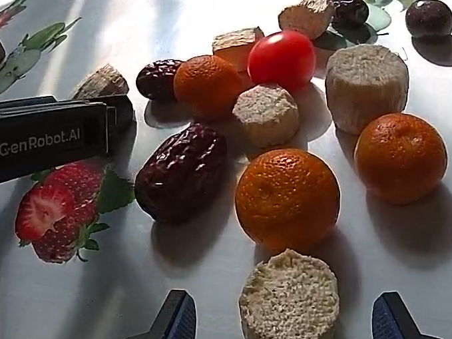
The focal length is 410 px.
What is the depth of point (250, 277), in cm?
11.7
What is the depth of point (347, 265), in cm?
13.9
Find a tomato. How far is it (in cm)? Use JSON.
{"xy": [281, 58], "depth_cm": 17.5}
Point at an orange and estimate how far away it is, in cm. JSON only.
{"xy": [289, 191], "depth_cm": 12.7}
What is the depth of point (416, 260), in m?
0.135
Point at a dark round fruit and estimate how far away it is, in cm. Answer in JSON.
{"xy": [429, 16], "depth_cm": 18.8}
